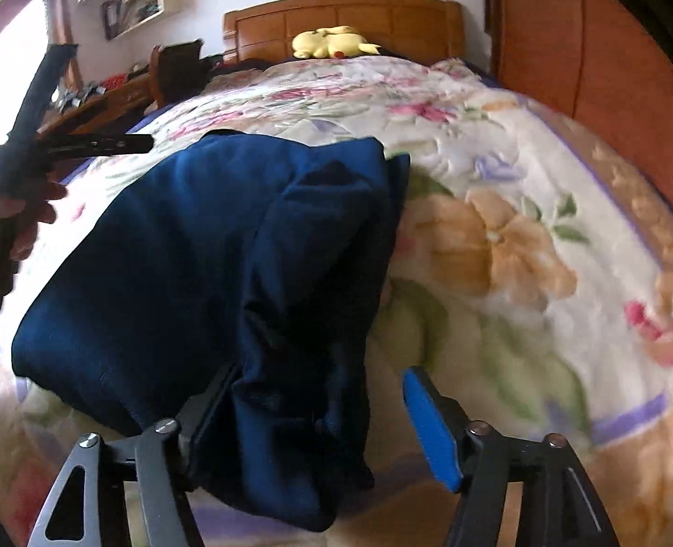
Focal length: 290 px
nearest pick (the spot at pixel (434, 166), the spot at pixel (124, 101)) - the spot at pixel (434, 166)
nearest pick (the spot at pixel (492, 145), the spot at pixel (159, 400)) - the spot at pixel (159, 400)
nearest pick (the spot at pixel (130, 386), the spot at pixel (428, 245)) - the spot at pixel (130, 386)
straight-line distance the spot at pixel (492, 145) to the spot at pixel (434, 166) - 16.7 cm
